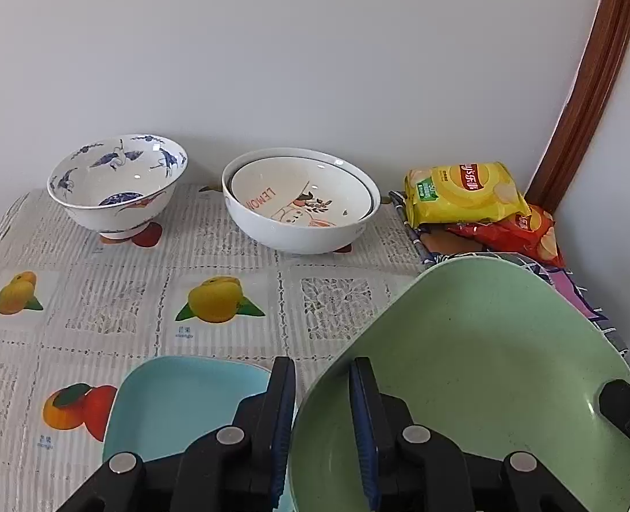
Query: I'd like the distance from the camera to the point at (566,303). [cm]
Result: 13.3 cm.
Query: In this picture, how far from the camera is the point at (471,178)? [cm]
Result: 48.6 cm.
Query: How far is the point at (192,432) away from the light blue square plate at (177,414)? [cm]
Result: 2.0 cm.
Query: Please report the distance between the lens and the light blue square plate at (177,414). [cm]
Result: 24.9 cm.
